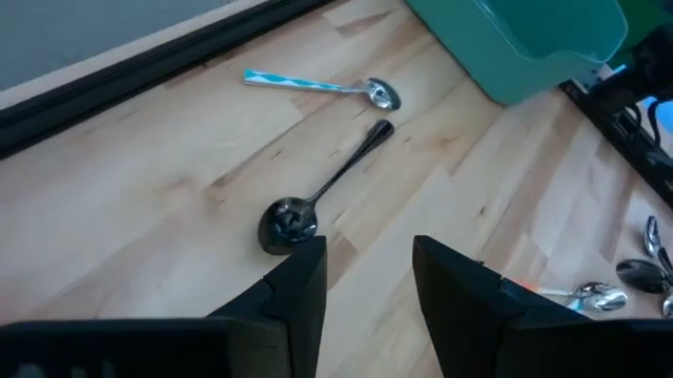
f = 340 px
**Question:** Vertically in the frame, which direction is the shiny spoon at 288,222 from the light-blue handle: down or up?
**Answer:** down

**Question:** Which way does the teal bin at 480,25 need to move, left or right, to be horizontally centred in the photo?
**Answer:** left

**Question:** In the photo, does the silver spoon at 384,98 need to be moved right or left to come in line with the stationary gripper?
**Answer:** left

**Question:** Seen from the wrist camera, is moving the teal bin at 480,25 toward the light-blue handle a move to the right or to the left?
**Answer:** left

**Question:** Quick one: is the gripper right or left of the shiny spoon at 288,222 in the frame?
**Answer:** right

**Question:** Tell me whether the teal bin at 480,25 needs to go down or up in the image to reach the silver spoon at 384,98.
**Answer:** down

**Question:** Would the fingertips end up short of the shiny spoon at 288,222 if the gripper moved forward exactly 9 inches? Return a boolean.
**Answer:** false

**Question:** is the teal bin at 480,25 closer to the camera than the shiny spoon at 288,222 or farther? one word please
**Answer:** farther

